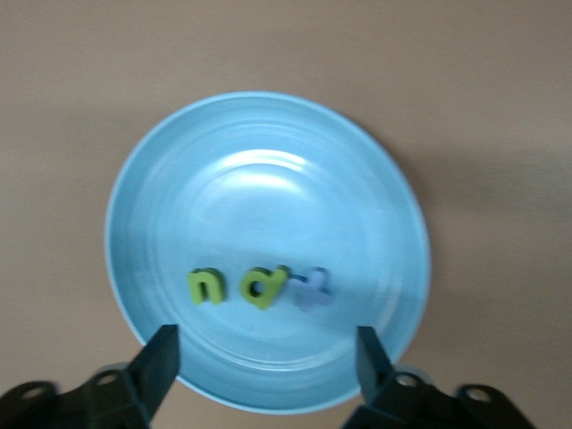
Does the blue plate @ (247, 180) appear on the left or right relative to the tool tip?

Left.

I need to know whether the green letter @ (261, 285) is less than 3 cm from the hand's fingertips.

no

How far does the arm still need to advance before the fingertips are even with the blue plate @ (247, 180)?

63 mm ahead.

